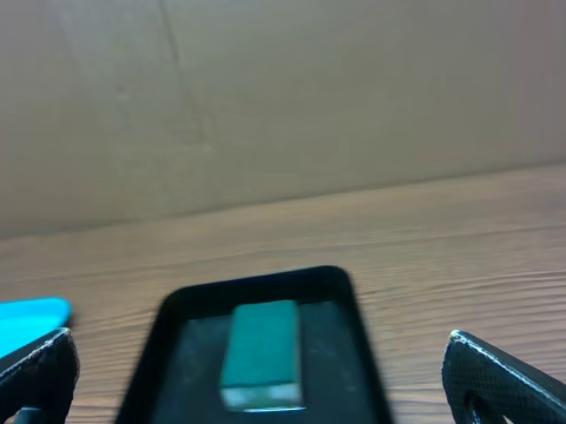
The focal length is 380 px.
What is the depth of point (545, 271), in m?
0.37
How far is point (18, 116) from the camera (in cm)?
62.1
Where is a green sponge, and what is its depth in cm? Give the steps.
Position in the image: (260, 383)
Edge pixels: (225, 357), (298, 354)
Span in the image = sqrt((298 - 225)^2 + (357 - 354)^2) = 73 px
Real span ≈ 5.8 cm
Depth = focal length * real span / span in the image = 380 * 5.8 / 73 = 30.2 cm
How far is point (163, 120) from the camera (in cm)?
59.6
